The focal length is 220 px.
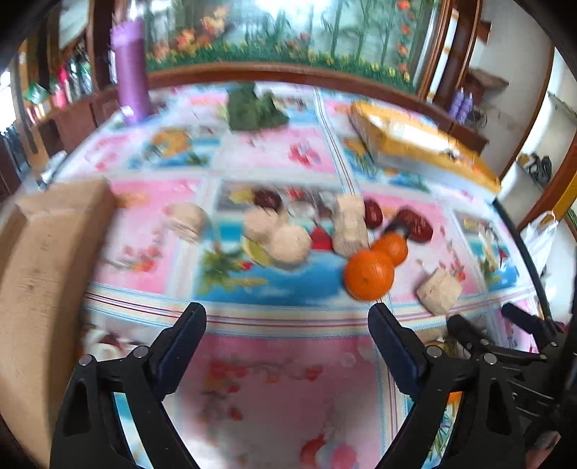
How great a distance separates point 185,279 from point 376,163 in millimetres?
266

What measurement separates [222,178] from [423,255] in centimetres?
21.8

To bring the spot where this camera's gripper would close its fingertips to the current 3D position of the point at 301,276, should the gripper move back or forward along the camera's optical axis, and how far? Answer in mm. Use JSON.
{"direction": "forward", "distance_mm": 30}

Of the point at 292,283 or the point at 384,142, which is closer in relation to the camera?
the point at 292,283

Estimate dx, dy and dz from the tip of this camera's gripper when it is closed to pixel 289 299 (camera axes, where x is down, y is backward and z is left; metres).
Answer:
(0.004, -0.018, -0.002)

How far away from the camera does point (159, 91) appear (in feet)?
1.31

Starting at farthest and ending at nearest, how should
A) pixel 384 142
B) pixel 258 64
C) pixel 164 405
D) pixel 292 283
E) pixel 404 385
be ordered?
pixel 258 64 > pixel 384 142 > pixel 292 283 > pixel 164 405 > pixel 404 385

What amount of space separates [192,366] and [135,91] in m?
0.45

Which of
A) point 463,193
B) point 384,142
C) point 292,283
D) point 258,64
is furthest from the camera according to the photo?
point 258,64

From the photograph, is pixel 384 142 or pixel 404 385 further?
pixel 384 142

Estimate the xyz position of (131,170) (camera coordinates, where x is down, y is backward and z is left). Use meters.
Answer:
(-0.091, -0.216, 0.195)

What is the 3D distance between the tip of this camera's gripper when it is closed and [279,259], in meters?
0.03

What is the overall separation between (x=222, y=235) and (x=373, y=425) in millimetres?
180

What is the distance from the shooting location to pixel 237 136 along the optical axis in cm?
27.8

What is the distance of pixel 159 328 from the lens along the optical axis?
0.12 m

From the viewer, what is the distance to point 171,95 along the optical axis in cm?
38.3

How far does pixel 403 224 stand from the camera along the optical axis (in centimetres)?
17.8

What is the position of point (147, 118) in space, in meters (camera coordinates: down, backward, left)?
(-0.245, -0.321, 0.275)

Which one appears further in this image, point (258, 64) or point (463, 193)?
point (258, 64)

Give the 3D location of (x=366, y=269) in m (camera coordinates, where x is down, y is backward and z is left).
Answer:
(0.017, -0.136, -0.051)

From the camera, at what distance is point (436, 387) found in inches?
1.85

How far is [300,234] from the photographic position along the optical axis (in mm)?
153

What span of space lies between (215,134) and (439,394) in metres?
0.34

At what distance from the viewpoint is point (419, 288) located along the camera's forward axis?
0.15 m

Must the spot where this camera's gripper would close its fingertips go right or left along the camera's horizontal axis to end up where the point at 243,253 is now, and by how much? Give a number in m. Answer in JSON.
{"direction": "left", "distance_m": 0.033}

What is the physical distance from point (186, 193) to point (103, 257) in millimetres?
102

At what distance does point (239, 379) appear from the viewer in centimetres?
11.2
